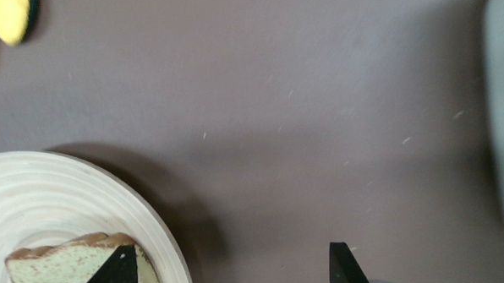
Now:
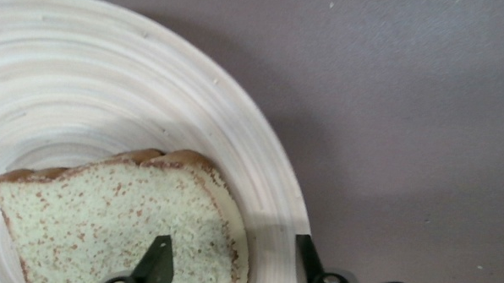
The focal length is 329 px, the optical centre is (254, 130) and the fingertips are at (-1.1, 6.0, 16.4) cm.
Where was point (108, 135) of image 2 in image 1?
[74, 225]
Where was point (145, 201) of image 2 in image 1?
[95, 268]
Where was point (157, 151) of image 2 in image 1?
[104, 234]
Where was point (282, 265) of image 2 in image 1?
out of view
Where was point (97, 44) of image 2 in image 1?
[62, 176]
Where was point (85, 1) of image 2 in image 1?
[52, 155]
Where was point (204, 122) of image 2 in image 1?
[127, 217]
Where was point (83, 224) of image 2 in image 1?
out of view
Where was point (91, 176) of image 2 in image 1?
[63, 253]
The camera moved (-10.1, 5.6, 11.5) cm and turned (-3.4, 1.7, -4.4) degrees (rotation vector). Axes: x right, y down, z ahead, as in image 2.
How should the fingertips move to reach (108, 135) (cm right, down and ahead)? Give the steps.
Match in image 1: (74, 225)
Lens distortion: small
With the camera's turn undone = (74, 225) rotated by (3.4, -1.7, 4.4) degrees = (58, 191)
Shift in y = 191 - 135 = 56 px
Pixels from centre = 191 - 130 = 61 px
Depth = (focal length * move down - pixels from centre * move ahead) / shift = (329 * 5.6 - 61 * 11.5) / 56 = (1842.4 - 701.5) / 56 = 1140.9 / 56 = 20.4 cm
Right of the camera = (x - centre x) * depth / focal length = (108 - 254) * 20.4 / 329 = -9.1 cm
Down from the camera = (y - centre y) * depth / focal length = (135 - 130) * 20.4 / 329 = 0.3 cm
Offset = (right, down, depth) - fingertips = (-9.1, 0.3, 20.4) - (-1.1, 6.0, 16.4) = (-8.0, -5.7, 4.0) cm
Would the fingertips close on that exact spot? no
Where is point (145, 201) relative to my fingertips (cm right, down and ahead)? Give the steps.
Match in image 1: (95, 268)
Lens distortion: small
With the camera's turn undone = (95, 268) rotated by (3.4, -1.7, 4.4) degrees = (77, 235)
Shift in x = 77 - 145 = -68 px
Pixels from centre = 77 - 254 = -177 px
Depth = (focal length * move right - pixels from centre * move ahead) / shift = (329 * (-10.1) - (-177) * 11.5) / (-68) = (-3322.9 - (-2035.5)) / (-68) = -1287.4 / (-68) = 18.9 cm
Right of the camera = (x - centre x) * depth / focal length = (145 - 254) * 18.9 / 329 = -6.3 cm
Down from the camera = (y - centre y) * depth / focal length = (201 - 130) * 18.9 / 329 = 4.1 cm
Offset = (right, down, depth) - fingertips = (-6.3, 4.1, 18.9) - (-1.1, 6.0, 16.4) = (-5.2, -1.9, 2.5) cm
Would the fingertips close on that exact spot? no
